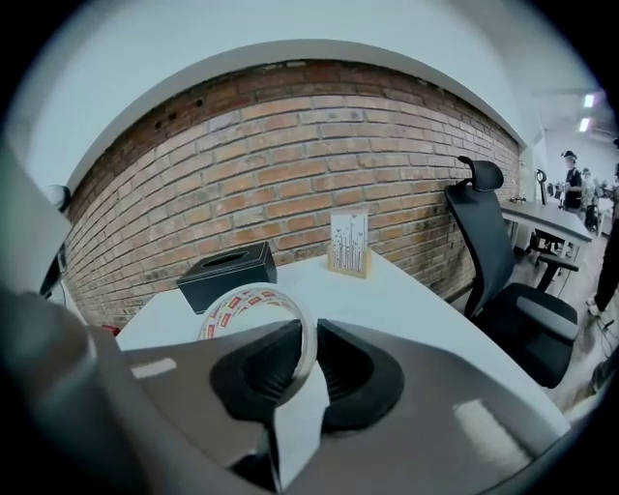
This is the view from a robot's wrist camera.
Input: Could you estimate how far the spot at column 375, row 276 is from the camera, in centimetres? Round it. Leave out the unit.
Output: 30
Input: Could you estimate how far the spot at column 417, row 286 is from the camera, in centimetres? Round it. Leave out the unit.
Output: 24
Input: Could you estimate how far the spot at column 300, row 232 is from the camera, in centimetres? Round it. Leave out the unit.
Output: 54
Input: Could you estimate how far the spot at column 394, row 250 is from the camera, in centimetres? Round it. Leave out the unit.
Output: 63
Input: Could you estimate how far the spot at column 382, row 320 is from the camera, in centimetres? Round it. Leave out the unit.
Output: 20
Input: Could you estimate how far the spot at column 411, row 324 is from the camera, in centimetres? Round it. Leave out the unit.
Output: 18
